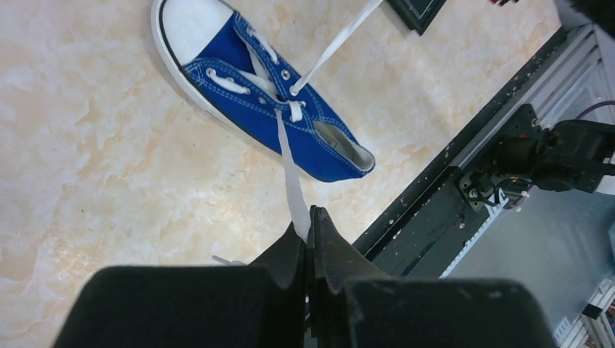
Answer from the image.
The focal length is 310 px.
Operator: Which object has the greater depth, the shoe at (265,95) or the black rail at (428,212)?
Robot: The black rail.
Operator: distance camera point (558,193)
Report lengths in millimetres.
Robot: 590 mm.
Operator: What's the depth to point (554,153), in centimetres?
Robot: 39.5 cm.
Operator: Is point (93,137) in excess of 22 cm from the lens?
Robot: Yes.
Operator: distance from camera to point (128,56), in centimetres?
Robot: 28.9 cm.
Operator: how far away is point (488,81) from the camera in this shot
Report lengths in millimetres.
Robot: 483 mm.
